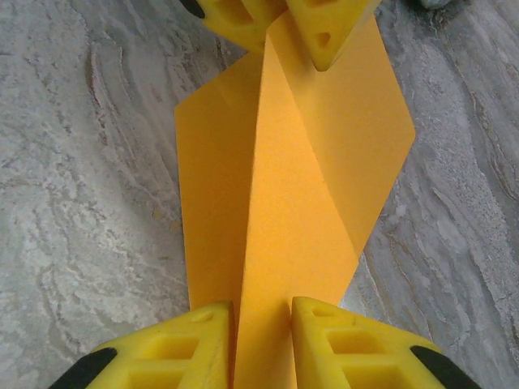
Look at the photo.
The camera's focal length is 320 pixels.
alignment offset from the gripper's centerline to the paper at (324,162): 2.1 cm right; 3.5 cm up
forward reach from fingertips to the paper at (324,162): 3.4 cm
